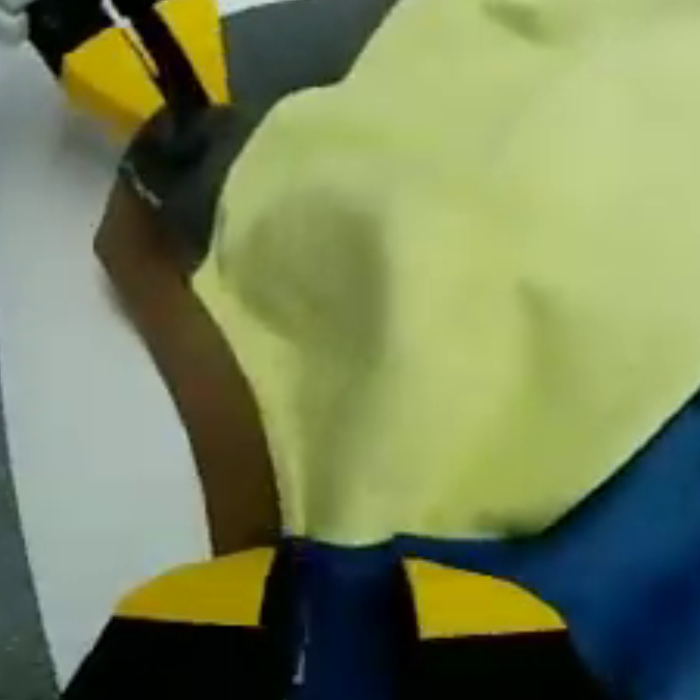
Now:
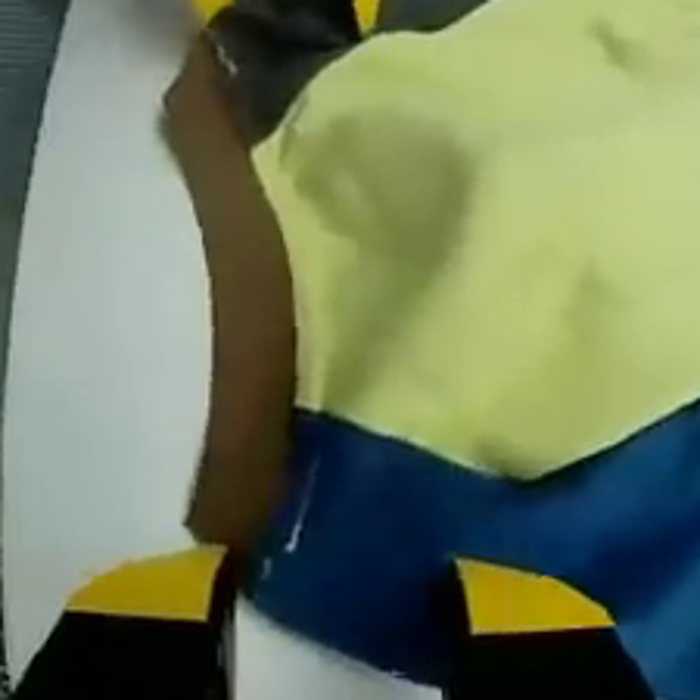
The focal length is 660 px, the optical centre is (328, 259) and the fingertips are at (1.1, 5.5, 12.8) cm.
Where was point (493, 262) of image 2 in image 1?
[436, 310]
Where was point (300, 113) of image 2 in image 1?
[224, 220]
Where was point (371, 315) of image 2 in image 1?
[333, 412]
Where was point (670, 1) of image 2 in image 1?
out of view
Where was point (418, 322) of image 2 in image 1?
[379, 402]
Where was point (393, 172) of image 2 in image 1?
[317, 261]
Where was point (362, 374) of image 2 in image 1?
[339, 482]
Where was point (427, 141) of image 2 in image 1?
[342, 207]
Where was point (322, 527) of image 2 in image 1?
[327, 652]
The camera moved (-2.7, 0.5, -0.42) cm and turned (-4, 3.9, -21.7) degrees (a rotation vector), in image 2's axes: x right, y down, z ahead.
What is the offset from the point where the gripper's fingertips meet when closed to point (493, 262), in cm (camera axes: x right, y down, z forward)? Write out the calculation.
Same point in image 1: (436, 310)
Lens distortion: small
Corrected for the turn = (436, 310) rotated by (4, -3.9, 21.7) degrees = (373, 292)
Parallax in x = 373 - 493 = -120 px
Pixels from centre = 373 - 328 = 45 px
Depth = (focal length * move right - pixels from centre * move ahead) / parallax = (660 * (-2.7) - 45 * (-0.42)) / (-120) = (-1782 - (-18.9)) / (-120) = -1763.1 / (-120) = 14.7 cm
Right of the camera = (x - centre x) * depth / focal length = (493 - 328) * 14.7 / 660 = 3.7 cm
Down from the camera = (y - centre y) * depth / focal length = (262 - 259) * 14.7 / 660 = 0.1 cm
Offset = (right, down, depth) - fingertips = (3.7, 0.1, 14.7) - (1.1, 5.5, 12.8) = (2.6, -5.4, 1.9) cm
If I closed now, would that point be between the fingertips? no
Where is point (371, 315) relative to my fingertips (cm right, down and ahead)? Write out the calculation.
Same point in image 1: (333, 412)
Lens distortion: small
Corrected for the turn = (333, 412) rotated by (4, -3.9, 21.7) degrees = (241, 349)
Parallax in x = 241 - 371 = -130 px
Pixels from centre = 241 - 328 = -87 px
Depth = (focal length * move right - pixels from centre * move ahead) / parallax = (660 * (-2.7) - (-87) * (-0.42)) / (-130) = (-1782 - 36.54) / (-130) = -1818.54 / (-130) = 14.0 cm
Right of the camera = (x - centre x) * depth / focal length = (371 - 328) * 14.0 / 660 = 0.9 cm
Down from the camera = (y - centre y) * depth / focal length = (315 - 259) * 14.0 / 660 = 1.2 cm
Offset = (right, down, depth) - fingertips = (0.9, 1.2, 14.0) - (1.1, 5.5, 12.8) = (-0.2, -4.3, 1.2) cm
If I closed now, would that point be between the fingertips? no
